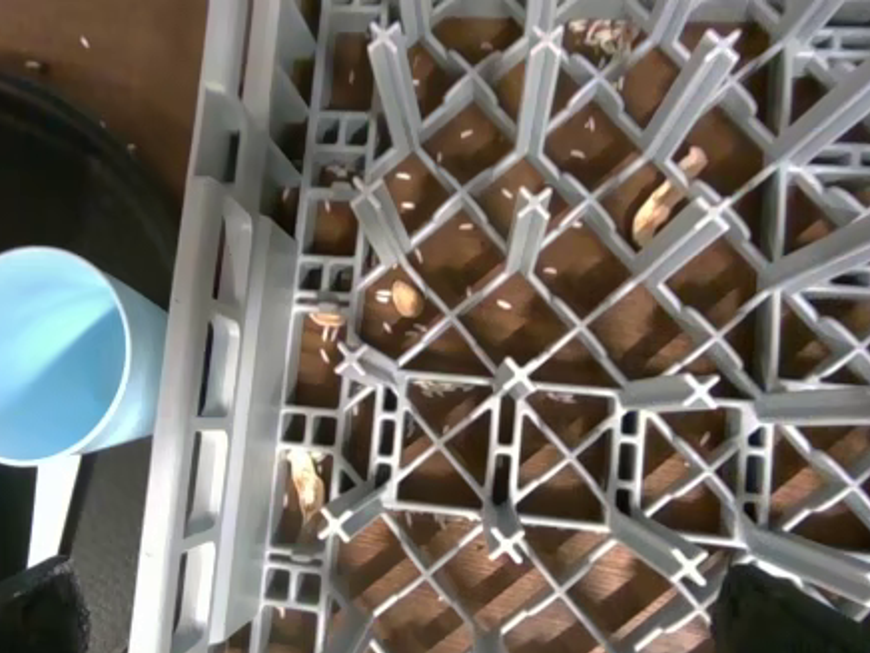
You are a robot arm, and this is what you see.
[request] What's the spacing between the jaw tips and the cup at 48,340?
[reply] My estimate: 234 mm.
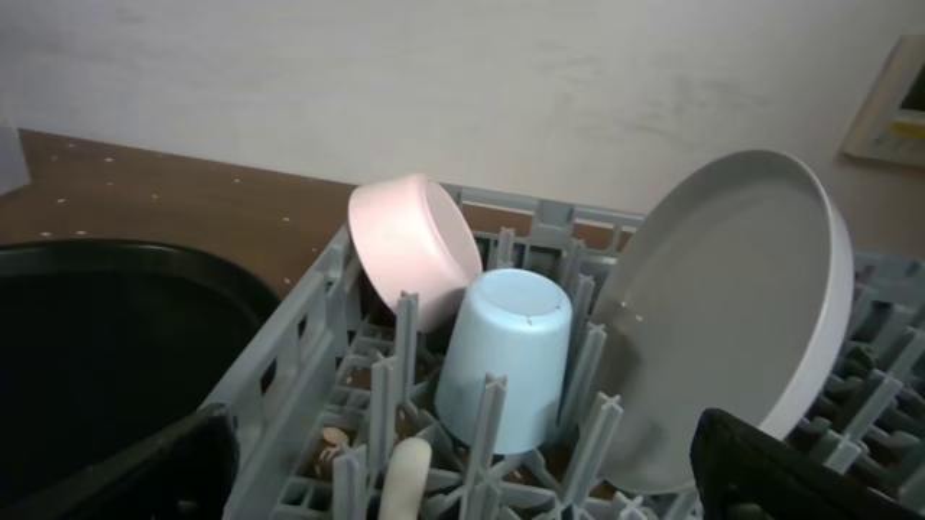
[request] What's the spacing between the jaw tips and the cup at 509,341?
[reply] My estimate: 139 mm.
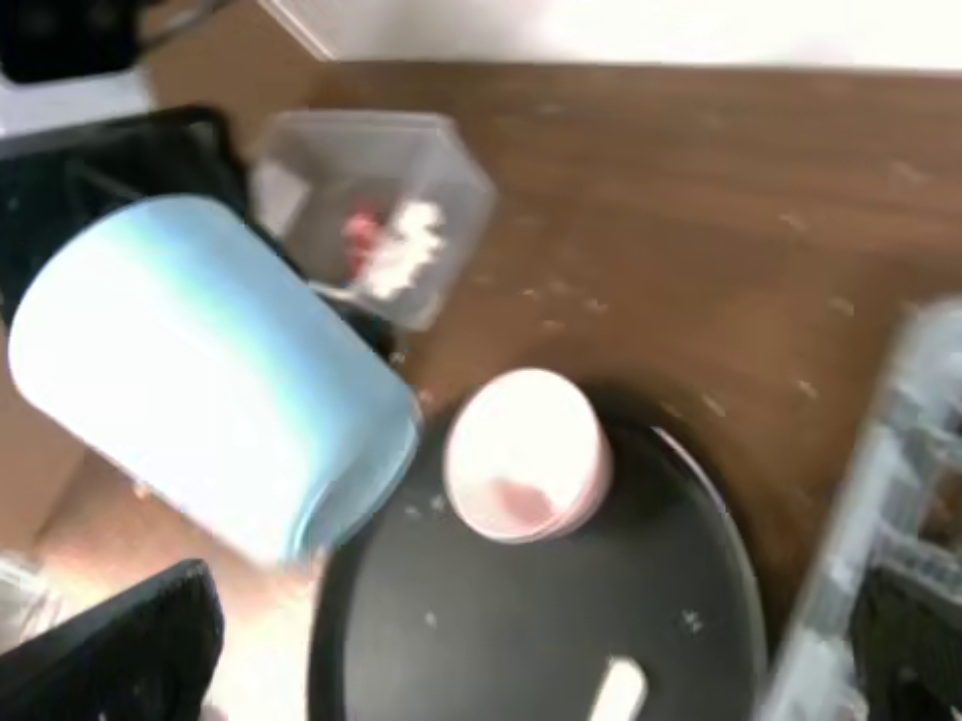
[request] What's the spacing between the jaw tips and the white bowl at 526,451?
[reply] My estimate: 401 mm.
